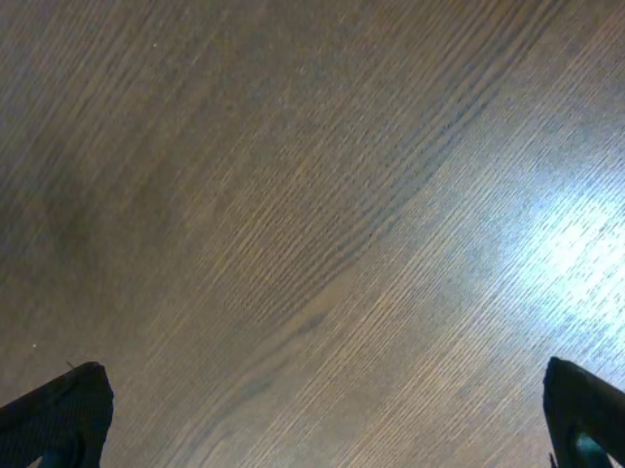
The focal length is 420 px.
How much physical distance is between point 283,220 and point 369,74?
9.6 cm

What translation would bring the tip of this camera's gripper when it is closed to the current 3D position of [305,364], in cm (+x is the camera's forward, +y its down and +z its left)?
(16.8, 4.7, 0.4)

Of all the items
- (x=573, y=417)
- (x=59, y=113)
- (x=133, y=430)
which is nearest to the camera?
(x=573, y=417)

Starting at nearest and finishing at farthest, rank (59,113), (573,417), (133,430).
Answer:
(573,417)
(59,113)
(133,430)

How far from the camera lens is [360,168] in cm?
24.5

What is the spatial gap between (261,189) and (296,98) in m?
0.056

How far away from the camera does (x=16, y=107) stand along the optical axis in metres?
0.242

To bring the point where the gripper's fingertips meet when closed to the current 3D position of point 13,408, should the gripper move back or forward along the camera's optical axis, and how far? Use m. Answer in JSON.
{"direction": "back", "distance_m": 0.024}

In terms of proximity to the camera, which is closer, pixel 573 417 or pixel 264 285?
pixel 573 417

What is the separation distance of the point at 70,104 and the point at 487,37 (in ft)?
0.787

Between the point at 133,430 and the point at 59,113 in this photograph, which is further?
the point at 133,430

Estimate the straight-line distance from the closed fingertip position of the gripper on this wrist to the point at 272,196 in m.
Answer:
0.165

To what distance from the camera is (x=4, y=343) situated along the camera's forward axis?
264 mm

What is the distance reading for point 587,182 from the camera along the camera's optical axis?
0.245 metres

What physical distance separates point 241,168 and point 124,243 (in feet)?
0.278

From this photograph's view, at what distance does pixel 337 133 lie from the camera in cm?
24.2

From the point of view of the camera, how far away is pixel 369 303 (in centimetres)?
25.7

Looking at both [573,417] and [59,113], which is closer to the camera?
[573,417]

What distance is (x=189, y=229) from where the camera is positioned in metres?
0.252

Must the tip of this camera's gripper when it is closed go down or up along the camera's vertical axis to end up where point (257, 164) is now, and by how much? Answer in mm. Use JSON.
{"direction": "up", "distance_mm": 75}

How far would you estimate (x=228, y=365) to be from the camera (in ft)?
0.866

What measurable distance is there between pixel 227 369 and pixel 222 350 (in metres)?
0.013

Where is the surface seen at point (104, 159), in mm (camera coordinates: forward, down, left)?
(246, -44, 122)

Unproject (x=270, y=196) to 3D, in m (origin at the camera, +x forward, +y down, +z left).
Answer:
(0.248, -0.022, 0.025)

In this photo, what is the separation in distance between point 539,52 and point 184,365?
279 millimetres

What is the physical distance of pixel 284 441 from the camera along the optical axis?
0.271 m

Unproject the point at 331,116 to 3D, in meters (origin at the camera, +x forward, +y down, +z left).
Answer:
(0.241, -0.067, -0.011)
